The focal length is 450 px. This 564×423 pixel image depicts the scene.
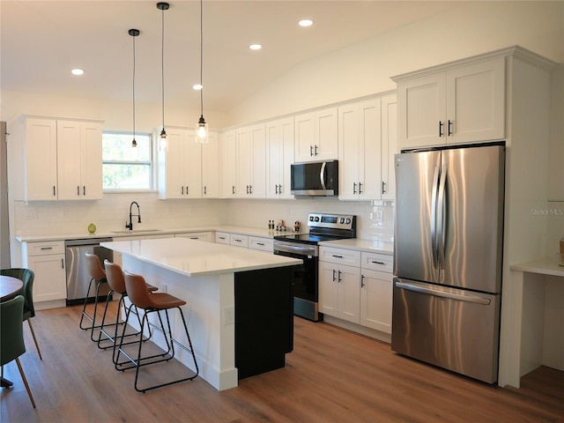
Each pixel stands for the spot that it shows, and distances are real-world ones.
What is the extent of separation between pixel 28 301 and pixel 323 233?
3.32 meters

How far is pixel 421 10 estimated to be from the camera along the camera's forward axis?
4383mm

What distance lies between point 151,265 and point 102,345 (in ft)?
2.85

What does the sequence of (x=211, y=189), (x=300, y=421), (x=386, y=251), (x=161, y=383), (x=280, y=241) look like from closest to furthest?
1. (x=300, y=421)
2. (x=161, y=383)
3. (x=386, y=251)
4. (x=280, y=241)
5. (x=211, y=189)

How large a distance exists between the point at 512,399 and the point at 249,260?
2142mm

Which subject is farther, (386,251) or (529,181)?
(386,251)

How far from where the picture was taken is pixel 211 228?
7.02 meters

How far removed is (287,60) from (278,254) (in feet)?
8.35

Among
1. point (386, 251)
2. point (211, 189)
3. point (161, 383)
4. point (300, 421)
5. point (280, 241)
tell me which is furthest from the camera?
point (211, 189)

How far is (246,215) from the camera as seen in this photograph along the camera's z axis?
738cm

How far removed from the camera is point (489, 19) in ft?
13.2

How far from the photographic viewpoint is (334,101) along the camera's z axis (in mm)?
5602

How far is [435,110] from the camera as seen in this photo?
3.70 m

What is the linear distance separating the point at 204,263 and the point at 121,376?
1.15 metres

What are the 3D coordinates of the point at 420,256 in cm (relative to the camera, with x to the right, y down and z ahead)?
(116, 37, 375)

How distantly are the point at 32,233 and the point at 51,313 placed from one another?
4.06 feet

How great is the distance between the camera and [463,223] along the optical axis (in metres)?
3.46

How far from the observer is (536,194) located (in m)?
3.61

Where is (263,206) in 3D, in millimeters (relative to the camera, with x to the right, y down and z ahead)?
(-294, -75, 6992)

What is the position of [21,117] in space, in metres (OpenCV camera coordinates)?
(-3.33, -1.20, 5.75)

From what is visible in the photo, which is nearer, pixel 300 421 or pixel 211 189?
pixel 300 421

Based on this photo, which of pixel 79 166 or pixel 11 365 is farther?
pixel 79 166

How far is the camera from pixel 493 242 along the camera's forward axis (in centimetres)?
333
